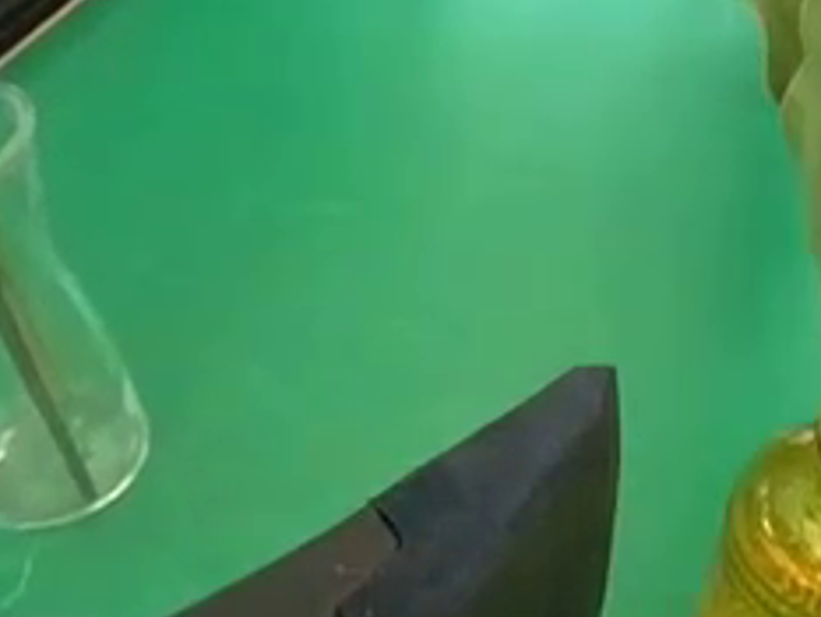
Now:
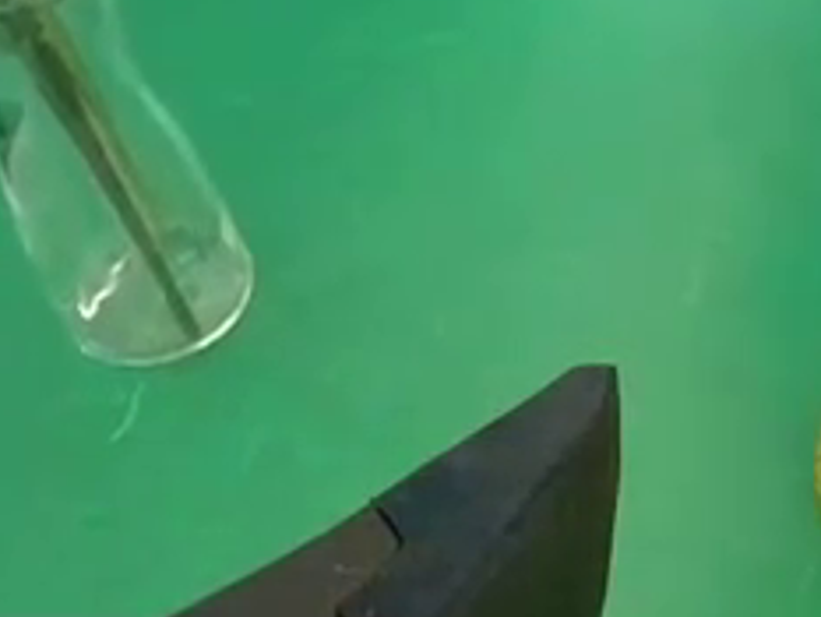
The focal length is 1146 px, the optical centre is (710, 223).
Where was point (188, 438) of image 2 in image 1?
[79, 601]
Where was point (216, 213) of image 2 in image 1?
[120, 381]
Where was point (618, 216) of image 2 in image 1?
[502, 375]
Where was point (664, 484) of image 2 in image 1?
out of view
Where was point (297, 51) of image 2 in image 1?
[194, 218]
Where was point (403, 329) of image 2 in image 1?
[295, 487]
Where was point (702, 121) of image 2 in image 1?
[582, 283]
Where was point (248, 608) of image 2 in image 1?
on the gripper
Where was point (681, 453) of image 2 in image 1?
out of view
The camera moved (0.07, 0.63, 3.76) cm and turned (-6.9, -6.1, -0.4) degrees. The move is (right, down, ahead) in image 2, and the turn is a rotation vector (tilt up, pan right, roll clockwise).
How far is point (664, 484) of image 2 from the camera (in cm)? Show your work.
In image 1: out of view, so can't triangulate
Depth by eye: about 34.7 cm
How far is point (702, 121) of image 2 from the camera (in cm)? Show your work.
In image 1: (582, 283)
Lens distortion: small
Corrected for the turn = (582, 283) rotated by (6.9, 6.1, 0.4) degrees = (705, 144)
Shift in y = 144 - 121 = 23 px
Pixels from centre = 144 - 223 = -79 px
Depth = (focal length * move down - pixels from centre * move ahead) / shift = (1146 * 0.63 - (-79) * 3.76) / 23 = (721.98 - (-297.04)) / 23 = 1019.02 / 23 = 44.3 cm
